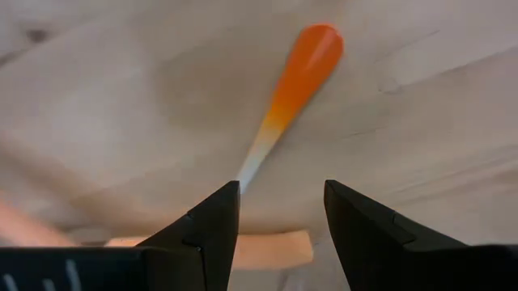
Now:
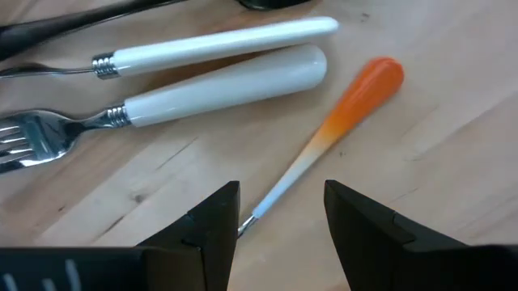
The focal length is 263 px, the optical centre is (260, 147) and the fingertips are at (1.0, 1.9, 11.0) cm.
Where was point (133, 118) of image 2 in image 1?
out of view
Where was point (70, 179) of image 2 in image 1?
out of view
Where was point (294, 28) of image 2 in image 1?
out of view
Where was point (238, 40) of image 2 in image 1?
out of view
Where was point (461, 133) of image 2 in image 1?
[452, 75]
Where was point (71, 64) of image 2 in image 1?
out of view
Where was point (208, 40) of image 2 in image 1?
out of view
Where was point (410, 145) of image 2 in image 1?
[387, 75]
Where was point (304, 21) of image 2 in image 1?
out of view
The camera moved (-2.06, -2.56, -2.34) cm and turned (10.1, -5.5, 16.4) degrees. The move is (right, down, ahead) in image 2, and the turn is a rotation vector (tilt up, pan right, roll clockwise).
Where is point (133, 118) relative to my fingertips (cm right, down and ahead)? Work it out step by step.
Match in image 1: out of view, so can't triangulate
Depth ≈ 11.1 cm
Right of the camera = (x - centre x) * depth / focal length = (133 - 260) * 11.1 / 263 = -5.4 cm
Down from the camera = (y - centre y) * depth / focal length = (118 - 147) * 11.1 / 263 = -1.2 cm
Offset = (right, down, depth) - fingertips = (-5.4, -1.2, 11.1) - (1.0, 1.9, 11.0) = (-6.4, -3.1, 0.1) cm
Would closing now pinch that exact spot? no
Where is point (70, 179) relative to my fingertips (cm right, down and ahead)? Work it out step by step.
Match in image 1: out of view, so can't triangulate
Depth ≈ 12.6 cm
Right of the camera = (x - centre x) * depth / focal length = (70 - 260) * 12.6 / 263 = -9.1 cm
Down from the camera = (y - centre y) * depth / focal length = (179 - 147) * 12.6 / 263 = 1.5 cm
Offset = (right, down, depth) - fingertips = (-9.1, 1.5, 12.6) - (1.0, 1.9, 11.0) = (-10.1, -0.4, 1.6) cm
Would closing now pinch that exact spot? no
